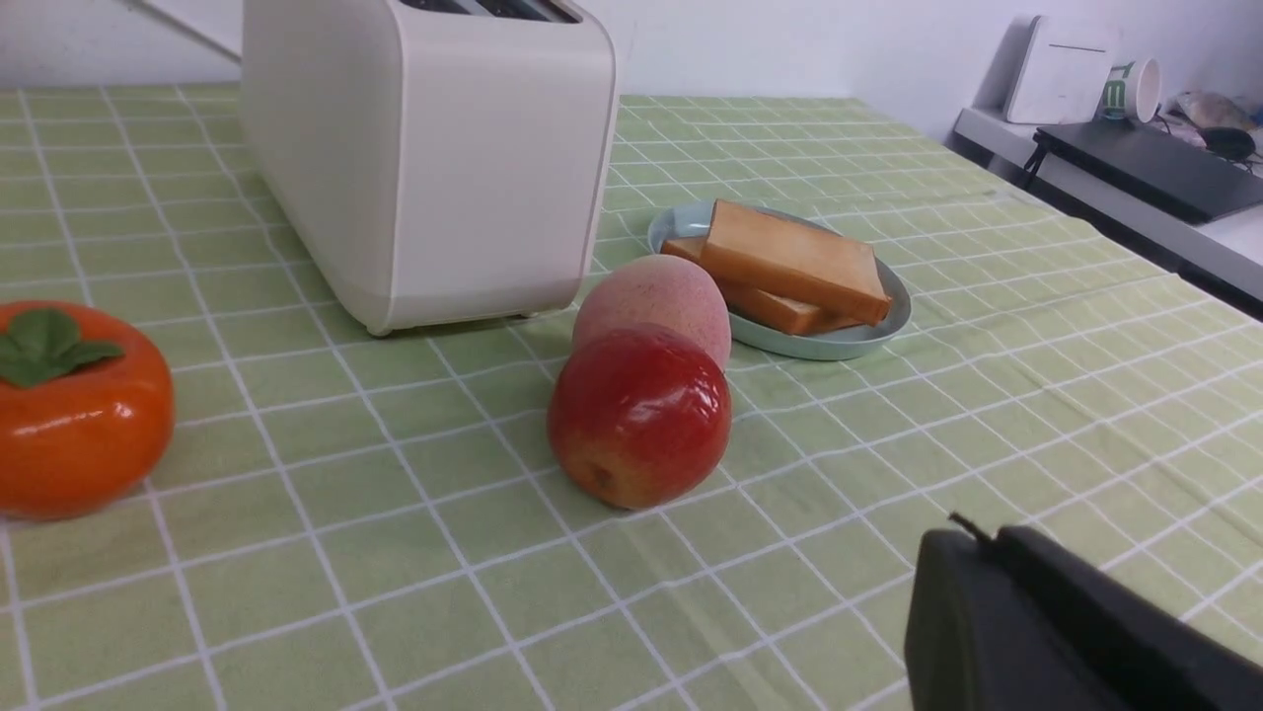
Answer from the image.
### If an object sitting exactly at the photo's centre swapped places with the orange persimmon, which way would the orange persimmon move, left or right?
right

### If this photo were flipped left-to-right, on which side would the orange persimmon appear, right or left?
right

